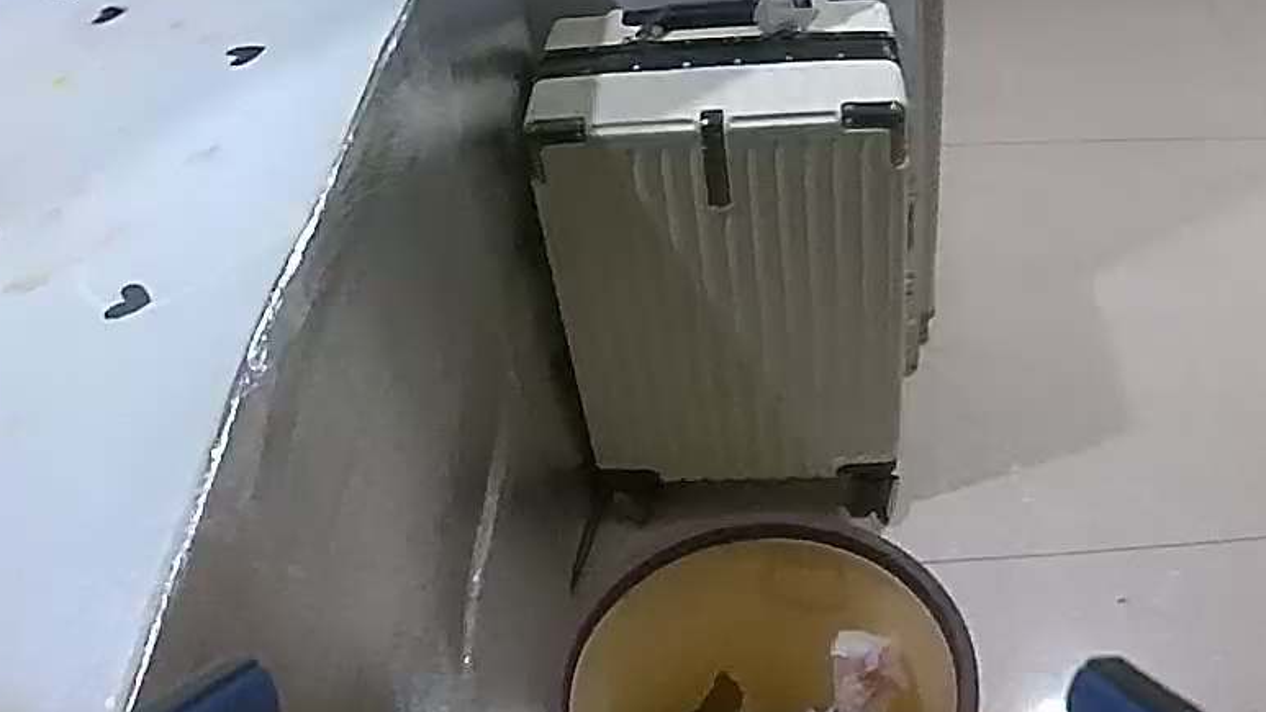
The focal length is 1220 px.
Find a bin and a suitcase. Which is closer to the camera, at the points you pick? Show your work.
Bin: at (750, 603), depth ≈ 79.6 cm
Suitcase: at (723, 174), depth ≈ 107.0 cm
Compare the depths: 79.6 < 107.0
Closer to the camera: bin
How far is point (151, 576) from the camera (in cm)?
47.0
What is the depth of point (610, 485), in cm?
140.5
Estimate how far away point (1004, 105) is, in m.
1.926
